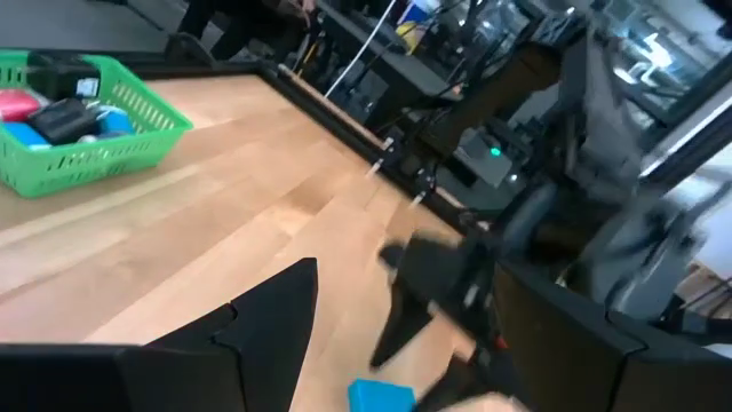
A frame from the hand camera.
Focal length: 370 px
From the fingertips, how far forward (along the gripper axis) is the green tray at (39,172)? Give it in cm.
=> 15.2 cm
Say whether the green tray at (39,172) is left of the gripper. Yes or no?
=> Yes
